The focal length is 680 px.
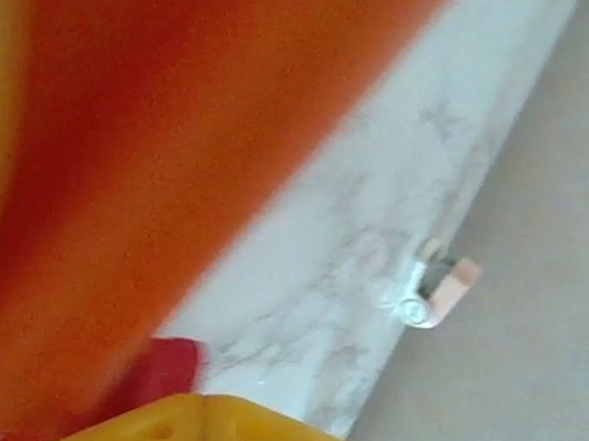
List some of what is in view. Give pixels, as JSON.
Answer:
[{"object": "thin red satin ribbon", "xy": [169, 368]}]

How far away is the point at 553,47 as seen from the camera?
57.4 centimetres

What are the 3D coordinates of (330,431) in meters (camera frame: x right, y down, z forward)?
(0.029, 0.173, 0.566)

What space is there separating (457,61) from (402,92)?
0.060m

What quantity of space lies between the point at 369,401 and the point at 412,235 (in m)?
0.261

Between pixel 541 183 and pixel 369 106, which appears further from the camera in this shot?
pixel 541 183

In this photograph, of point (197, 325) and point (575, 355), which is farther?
point (575, 355)

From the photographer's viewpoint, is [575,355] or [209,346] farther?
[575,355]

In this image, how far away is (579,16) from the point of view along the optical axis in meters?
0.565

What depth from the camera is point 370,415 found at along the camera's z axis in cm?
67.2

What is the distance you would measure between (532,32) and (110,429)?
17.68 inches

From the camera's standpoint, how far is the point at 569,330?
1.928ft

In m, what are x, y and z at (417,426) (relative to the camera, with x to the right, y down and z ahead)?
(0.113, 0.191, 0.653)

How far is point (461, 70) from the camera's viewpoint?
0.385 metres

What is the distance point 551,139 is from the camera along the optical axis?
58.1 centimetres

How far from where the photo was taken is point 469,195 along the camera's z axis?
54.8 centimetres

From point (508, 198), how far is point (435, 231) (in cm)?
11.5

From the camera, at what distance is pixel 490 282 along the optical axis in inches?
24.06
